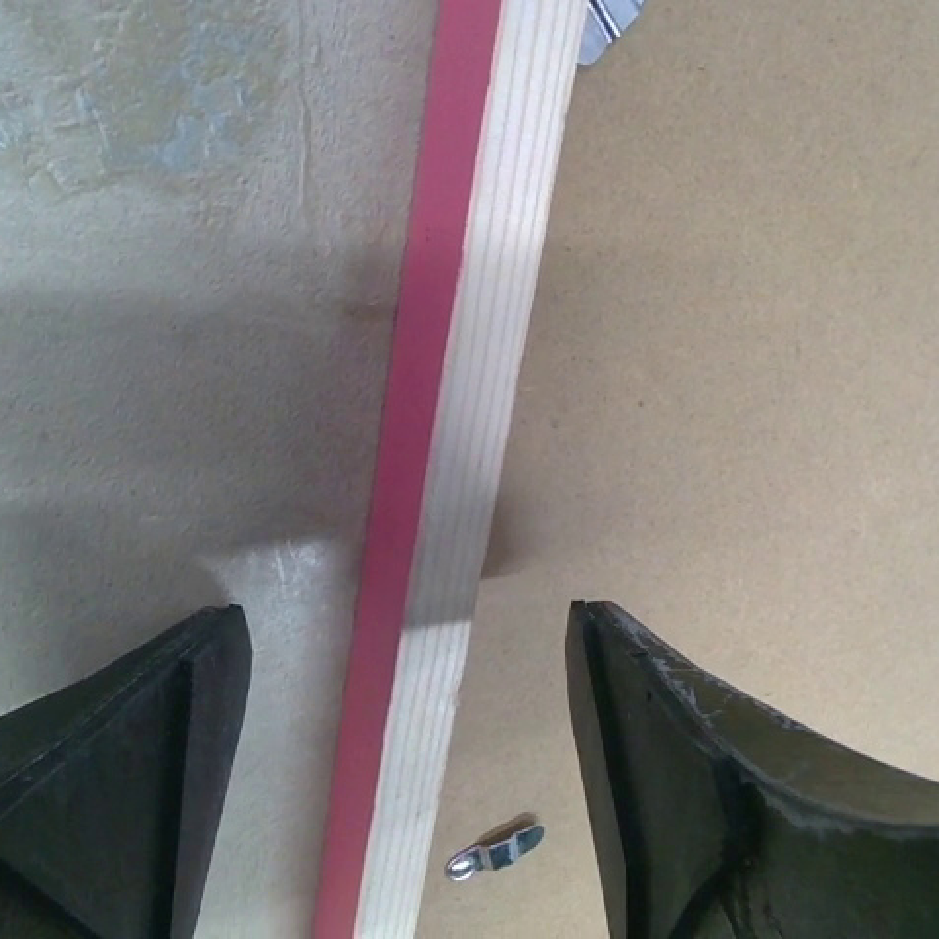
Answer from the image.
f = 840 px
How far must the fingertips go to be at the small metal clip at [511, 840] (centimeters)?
Around 8.9 cm.

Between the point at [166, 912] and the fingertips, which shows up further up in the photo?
The fingertips.

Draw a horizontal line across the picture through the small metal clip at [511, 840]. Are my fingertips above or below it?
Above.

